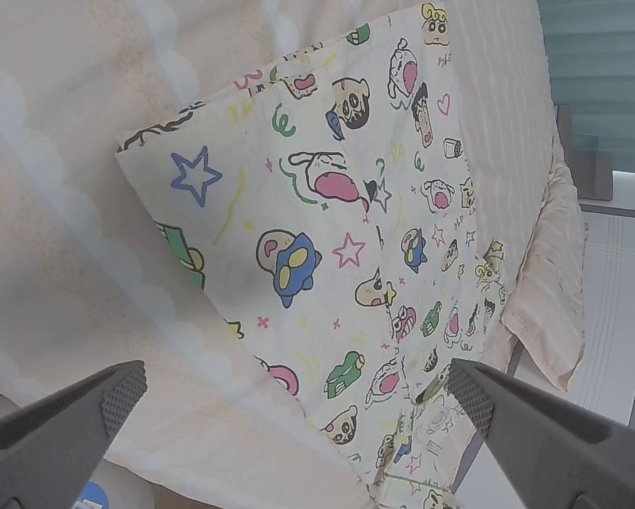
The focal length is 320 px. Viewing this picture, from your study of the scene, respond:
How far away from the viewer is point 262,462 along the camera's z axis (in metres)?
0.238

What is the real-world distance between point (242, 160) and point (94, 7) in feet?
0.328

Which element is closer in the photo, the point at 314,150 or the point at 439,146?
the point at 314,150

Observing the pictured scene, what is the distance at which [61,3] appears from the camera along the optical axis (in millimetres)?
86

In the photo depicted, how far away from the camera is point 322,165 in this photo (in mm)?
196

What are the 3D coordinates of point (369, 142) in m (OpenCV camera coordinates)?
(0.040, -0.082, 0.231)

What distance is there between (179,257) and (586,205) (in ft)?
5.476

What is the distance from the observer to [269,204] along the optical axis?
0.571 feet

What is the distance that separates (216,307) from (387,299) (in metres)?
0.152

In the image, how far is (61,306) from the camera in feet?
0.395

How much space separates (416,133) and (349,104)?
0.353 ft

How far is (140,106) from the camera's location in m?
0.126

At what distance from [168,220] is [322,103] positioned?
11.7 cm

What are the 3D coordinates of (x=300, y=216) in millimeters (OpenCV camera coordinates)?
(-10, -23, 195)

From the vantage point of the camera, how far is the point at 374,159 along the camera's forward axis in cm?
23.5

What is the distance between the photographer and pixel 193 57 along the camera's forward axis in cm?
13.6

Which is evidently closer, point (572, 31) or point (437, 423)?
point (437, 423)

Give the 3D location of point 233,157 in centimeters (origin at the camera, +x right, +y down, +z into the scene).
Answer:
(-3.9, -4.5, 14.4)

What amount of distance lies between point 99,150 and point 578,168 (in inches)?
72.64

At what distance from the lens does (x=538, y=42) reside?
754 mm

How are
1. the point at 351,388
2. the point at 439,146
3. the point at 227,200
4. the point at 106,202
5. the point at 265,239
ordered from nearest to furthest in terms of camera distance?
1. the point at 106,202
2. the point at 227,200
3. the point at 265,239
4. the point at 351,388
5. the point at 439,146

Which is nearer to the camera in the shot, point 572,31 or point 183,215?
point 183,215

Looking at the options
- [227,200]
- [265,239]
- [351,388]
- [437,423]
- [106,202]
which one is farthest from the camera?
[437,423]
